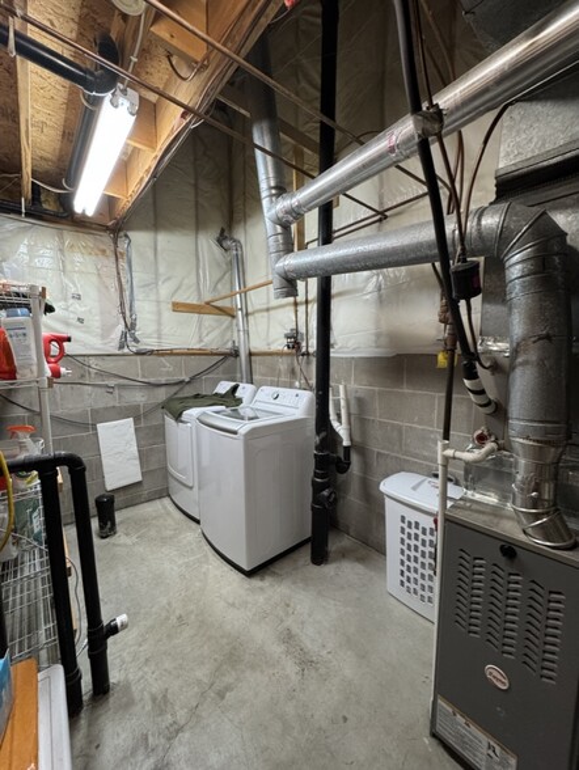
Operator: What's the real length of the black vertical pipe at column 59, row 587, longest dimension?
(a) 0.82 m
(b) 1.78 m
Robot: a
